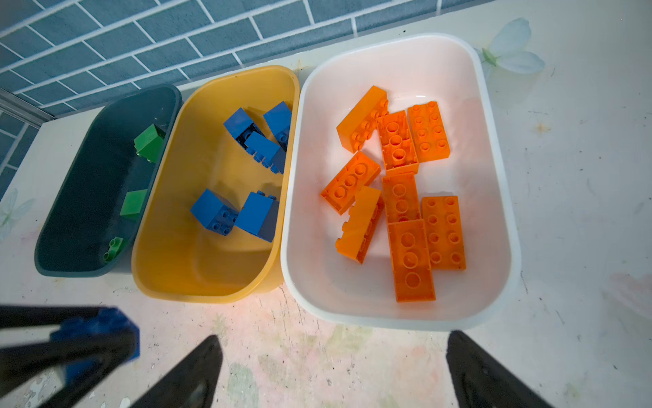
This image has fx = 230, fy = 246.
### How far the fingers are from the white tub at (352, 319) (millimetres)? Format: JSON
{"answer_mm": 65}

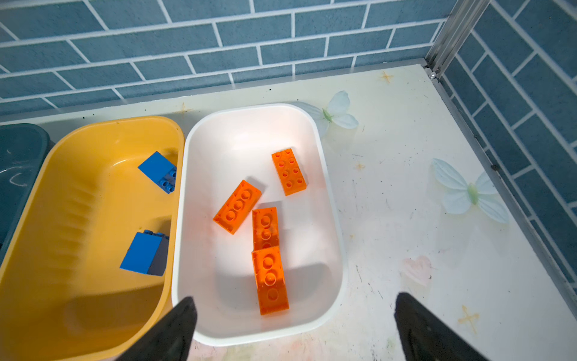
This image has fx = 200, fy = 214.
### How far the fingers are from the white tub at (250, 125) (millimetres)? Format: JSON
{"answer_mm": 246}

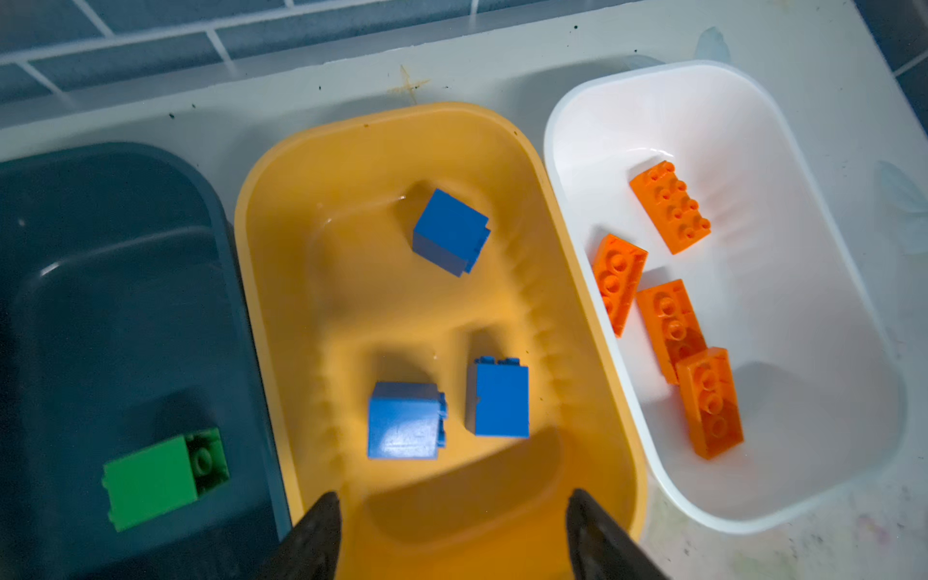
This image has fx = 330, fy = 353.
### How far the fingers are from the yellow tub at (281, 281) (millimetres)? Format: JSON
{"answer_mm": 148}

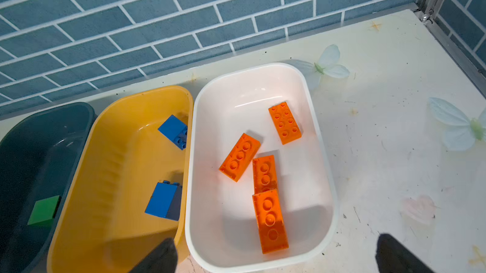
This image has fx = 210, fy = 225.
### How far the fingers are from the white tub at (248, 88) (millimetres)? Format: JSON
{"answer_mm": 276}

